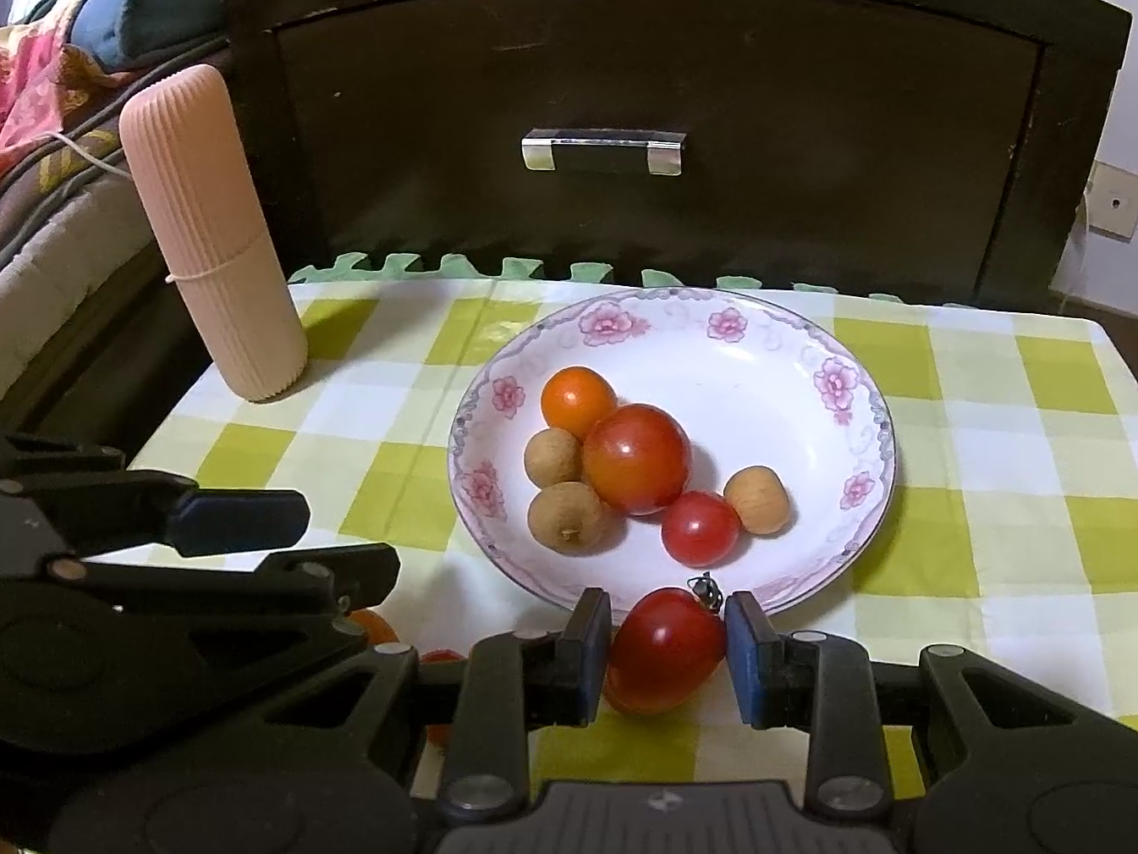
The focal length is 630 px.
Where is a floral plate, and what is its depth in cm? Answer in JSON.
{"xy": [744, 373], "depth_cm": 30.7}
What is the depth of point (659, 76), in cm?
29.2
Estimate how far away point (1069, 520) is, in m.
0.26
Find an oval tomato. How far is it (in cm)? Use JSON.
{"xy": [637, 454], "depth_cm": 23.5}
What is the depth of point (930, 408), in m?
0.30
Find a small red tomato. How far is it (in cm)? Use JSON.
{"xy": [669, 641], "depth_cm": 13.6}
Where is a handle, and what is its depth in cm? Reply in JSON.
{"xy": [580, 148], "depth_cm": 31.4}
